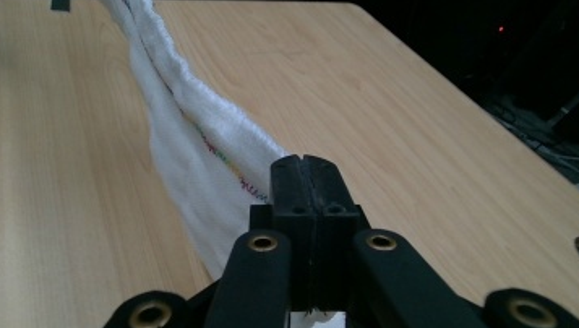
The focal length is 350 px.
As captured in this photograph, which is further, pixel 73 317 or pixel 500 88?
pixel 500 88

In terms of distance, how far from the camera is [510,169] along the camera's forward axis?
44.3 centimetres

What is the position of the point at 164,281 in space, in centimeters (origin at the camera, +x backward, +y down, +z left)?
(-23.9, 8.1, 8.6)

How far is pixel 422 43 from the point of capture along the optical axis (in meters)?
1.578

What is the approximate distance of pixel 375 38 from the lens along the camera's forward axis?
60.5 centimetres

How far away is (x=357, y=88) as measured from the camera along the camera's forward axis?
47.7 centimetres

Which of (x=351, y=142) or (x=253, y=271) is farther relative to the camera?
(x=351, y=142)

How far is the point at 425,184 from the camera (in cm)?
38.1

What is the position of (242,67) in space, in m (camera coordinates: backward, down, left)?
(-0.440, -0.122, 0.060)

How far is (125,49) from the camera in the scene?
15.88 inches

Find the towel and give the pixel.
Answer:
(172, 127)

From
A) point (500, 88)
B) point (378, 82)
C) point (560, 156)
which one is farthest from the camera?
point (560, 156)

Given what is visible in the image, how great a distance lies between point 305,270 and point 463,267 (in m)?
0.288

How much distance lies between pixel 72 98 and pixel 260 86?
20.1cm

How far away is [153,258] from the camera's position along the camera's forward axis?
9.72 inches

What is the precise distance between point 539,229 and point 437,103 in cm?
20.8

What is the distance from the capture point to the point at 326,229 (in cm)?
7.9

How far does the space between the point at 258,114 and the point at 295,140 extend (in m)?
0.052
